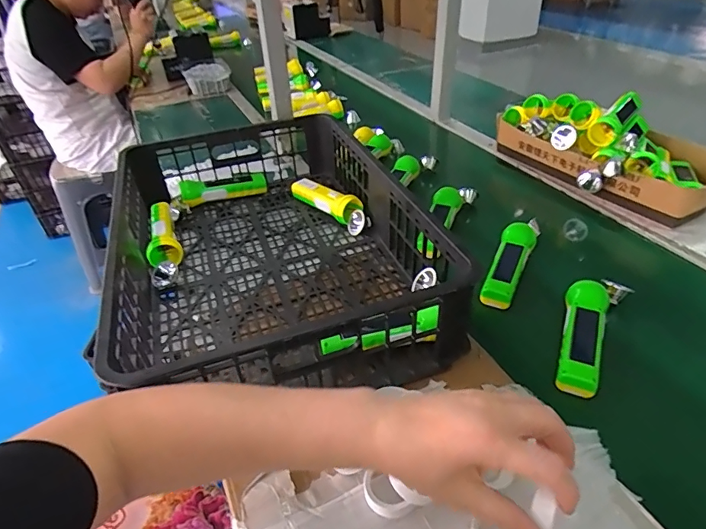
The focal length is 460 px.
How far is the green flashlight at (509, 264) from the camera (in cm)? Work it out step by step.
Opposite edges: (533, 218), (499, 309)
Physical span ≈ 14.6 cm
Span in the image = √((533 - 499)² + (309 - 218)²) = 97 px
Distance from the camera = focal length × physical span / span in the image = 460 × 14.6 / 97 = 69.2 cm
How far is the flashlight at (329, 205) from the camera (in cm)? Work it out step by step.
Opposite edges: (294, 182), (364, 228)
Physical span ≈ 15.0 cm
Span in the image = √((364 - 294)² + (228 - 182)²) = 84 px
Distance from the camera = focal length × physical span / span in the image = 460 × 15.0 / 84 = 82.1 cm
